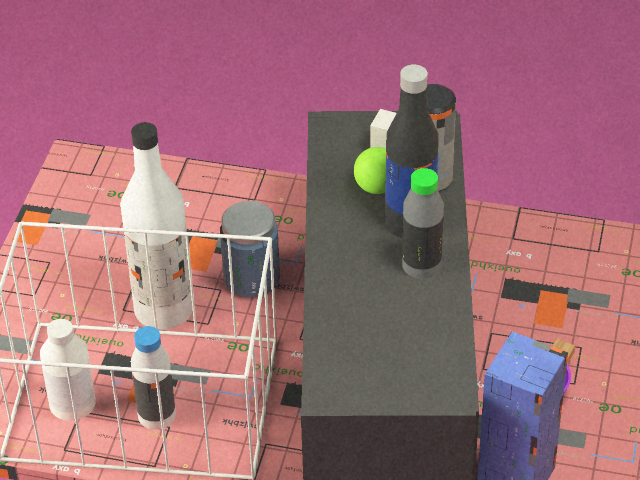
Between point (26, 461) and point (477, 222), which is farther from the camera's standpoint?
point (477, 222)

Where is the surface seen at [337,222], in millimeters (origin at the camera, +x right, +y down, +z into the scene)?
(21, -21, 2234)

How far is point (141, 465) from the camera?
86.48 inches

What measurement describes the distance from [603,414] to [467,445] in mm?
257

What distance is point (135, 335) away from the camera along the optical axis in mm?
2150

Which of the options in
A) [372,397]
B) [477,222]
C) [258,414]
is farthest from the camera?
[477,222]

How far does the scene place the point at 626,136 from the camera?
3.834 m

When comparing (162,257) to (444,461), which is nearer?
(444,461)

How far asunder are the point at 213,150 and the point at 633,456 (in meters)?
1.790

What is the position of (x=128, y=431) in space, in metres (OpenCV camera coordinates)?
(-0.230, 0.230, 2.233)

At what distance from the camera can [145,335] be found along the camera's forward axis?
2.150 metres

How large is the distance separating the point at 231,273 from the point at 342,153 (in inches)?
8.37

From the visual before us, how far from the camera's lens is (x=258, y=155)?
12.509 ft

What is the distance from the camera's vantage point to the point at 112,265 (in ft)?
7.975

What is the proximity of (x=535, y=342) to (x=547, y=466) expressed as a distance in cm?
17.6

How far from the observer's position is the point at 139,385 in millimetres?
2183

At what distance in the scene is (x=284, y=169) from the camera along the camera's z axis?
3.782 metres
